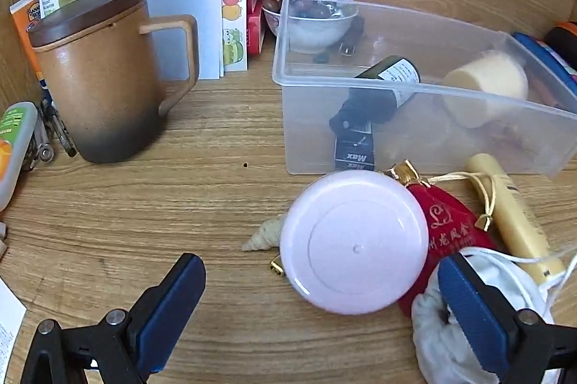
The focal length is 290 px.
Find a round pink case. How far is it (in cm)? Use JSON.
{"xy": [354, 242], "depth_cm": 10.9}
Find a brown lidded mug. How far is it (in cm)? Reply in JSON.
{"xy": [106, 78], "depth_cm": 12.9}
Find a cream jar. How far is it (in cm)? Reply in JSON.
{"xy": [487, 85], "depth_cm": 19.8}
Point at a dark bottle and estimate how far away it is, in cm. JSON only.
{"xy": [382, 71], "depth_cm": 20.2}
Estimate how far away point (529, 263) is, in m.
0.122
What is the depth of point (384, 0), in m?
0.330
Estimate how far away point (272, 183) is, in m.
0.181
